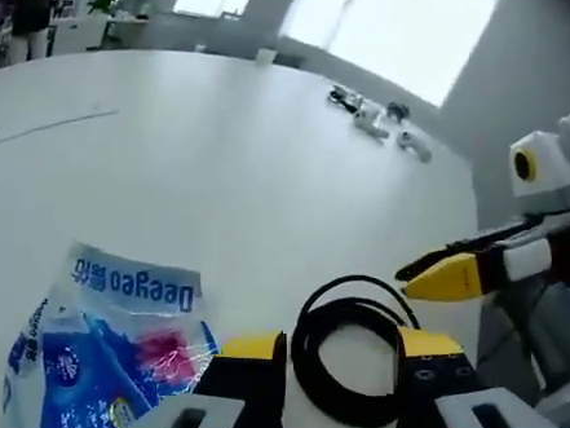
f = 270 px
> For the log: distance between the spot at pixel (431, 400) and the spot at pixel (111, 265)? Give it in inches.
roughly 7.0in
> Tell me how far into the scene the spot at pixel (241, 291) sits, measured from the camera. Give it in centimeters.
roughly 19.8cm
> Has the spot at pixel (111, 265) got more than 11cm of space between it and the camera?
yes
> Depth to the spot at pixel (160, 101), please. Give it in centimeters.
roughly 43.3cm
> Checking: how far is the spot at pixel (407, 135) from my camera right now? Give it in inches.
roughly 31.3in
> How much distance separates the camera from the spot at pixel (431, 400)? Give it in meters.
roughly 0.058m
